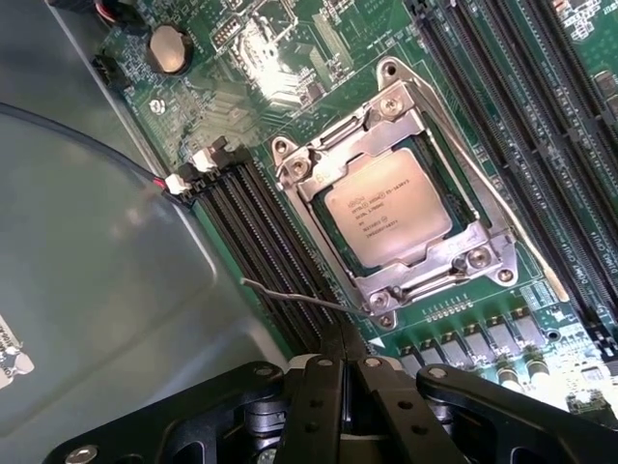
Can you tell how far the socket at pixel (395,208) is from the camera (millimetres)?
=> 156 mm
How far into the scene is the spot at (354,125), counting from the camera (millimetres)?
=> 154 mm
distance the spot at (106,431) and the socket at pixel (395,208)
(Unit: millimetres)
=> 122 mm
